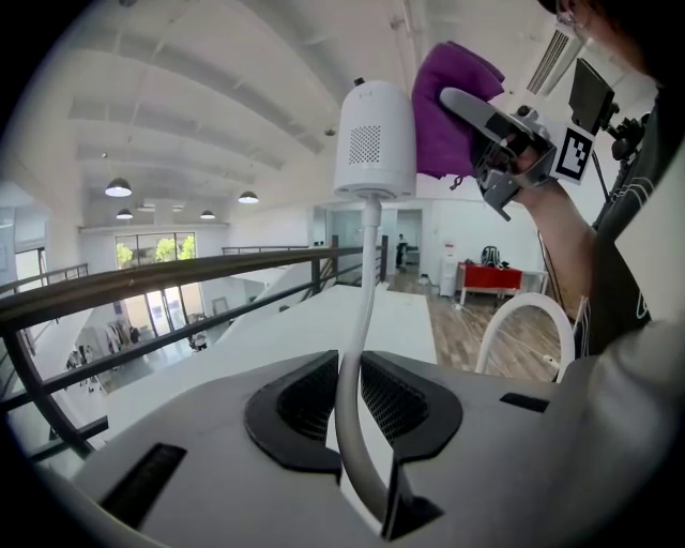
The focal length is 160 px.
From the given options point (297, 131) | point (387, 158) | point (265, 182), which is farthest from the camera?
point (265, 182)

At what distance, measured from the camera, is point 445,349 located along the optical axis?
67.01 inches

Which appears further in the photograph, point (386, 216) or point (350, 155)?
point (386, 216)

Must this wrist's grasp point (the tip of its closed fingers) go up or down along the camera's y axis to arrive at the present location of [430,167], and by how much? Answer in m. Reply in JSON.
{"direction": "up", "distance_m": 0.182}

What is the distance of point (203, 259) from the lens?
454 mm

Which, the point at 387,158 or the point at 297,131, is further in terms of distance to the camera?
the point at 297,131

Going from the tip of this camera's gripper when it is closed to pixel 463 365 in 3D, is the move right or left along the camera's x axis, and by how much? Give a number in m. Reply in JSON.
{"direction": "right", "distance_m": 1.243}

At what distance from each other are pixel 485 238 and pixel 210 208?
921.7 centimetres

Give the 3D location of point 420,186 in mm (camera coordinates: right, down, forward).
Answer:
(1884, -2256, 3764)

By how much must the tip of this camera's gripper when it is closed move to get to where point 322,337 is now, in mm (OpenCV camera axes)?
(-98, 178, 438)

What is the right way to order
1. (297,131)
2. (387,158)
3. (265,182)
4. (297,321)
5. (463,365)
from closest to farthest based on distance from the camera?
1. (387,158)
2. (297,321)
3. (463,365)
4. (297,131)
5. (265,182)

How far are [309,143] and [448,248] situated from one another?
442.8 cm

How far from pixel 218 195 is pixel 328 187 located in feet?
14.51

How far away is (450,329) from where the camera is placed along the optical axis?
6.964 feet

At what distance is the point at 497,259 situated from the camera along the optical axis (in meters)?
2.44

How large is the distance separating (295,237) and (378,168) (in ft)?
18.58

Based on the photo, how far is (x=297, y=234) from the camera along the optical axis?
5.33 meters

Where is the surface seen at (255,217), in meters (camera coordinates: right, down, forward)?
(-3.664, -2.168, 5.715)

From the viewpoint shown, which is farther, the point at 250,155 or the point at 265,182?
the point at 265,182

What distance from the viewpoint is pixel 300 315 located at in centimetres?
72.4

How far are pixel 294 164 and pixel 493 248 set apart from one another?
5.99 meters

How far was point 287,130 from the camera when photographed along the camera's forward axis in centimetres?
288.1

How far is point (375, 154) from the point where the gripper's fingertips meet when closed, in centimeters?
14.5

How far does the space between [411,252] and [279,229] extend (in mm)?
5051

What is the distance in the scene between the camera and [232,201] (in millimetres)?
5897

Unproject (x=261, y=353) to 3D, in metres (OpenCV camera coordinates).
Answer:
(-0.270, 0.255, 0.441)

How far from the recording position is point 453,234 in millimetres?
3458
